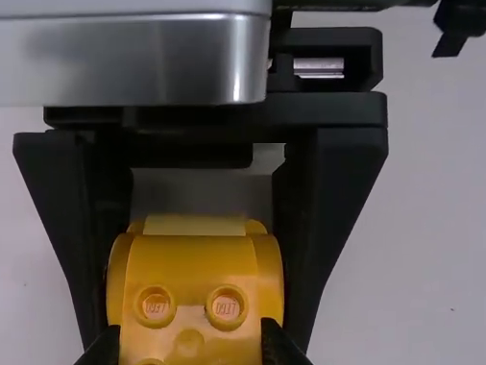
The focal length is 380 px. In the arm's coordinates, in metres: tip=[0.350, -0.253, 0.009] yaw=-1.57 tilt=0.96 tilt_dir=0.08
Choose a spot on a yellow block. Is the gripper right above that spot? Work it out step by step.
Yellow block: at (191, 296)
Spot straight below the gripper: (189, 344)
Error right in the image ~ 0.002 m
Error up in the image ~ 0.009 m
Image right, in the arm's axes = (cos(yaw), sin(yaw)) = (cos(-1.57), sin(-1.57)) = (0.001, -1.000)
Image up, in the arm's axes = (-sin(yaw), cos(yaw)) = (1.000, 0.001)
Move = error right * image right + error up * image up = 0.002 * (0.001, -1.000) + 0.009 * (1.000, 0.001) = (0.009, -0.002) m
Target = tip + move = (0.350, -0.253) + (0.009, -0.002) = (0.359, -0.255) m
Length of the move = sqrt(0.009**2 + (-0.002)**2) = 0.009 m
Lined up (within 0.02 m)? 0.009 < 0.02, so yes
